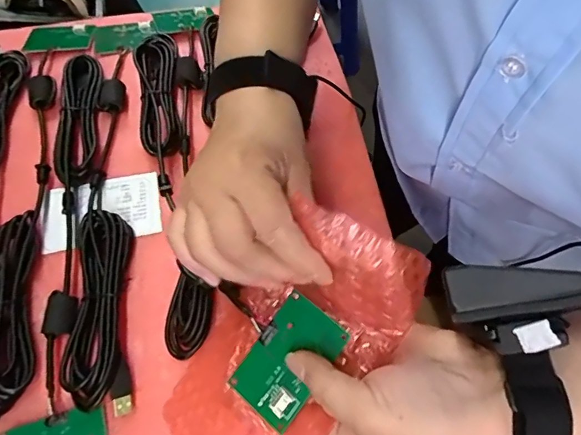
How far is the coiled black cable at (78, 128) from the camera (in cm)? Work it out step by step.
Edge pixels: (86, 54), (71, 186)
Physical size: about 12.8 cm
Size in pixels = sqrt((86 - 71)^2 + (186 - 54)^2) = 133 px
Focal length: about 440 px
Depth = focal length * physical size / size in pixels = 440 * 12.8 / 133 = 42.3 cm
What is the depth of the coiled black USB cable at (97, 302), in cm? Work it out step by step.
Edge pixels: (111, 212), (84, 411)
Physical size: about 16.0 cm
Size in pixels = sqrt((111 - 84)^2 + (411 - 212)^2) = 201 px
Depth = focal length * physical size / size in pixels = 440 * 16.0 / 201 = 35.0 cm
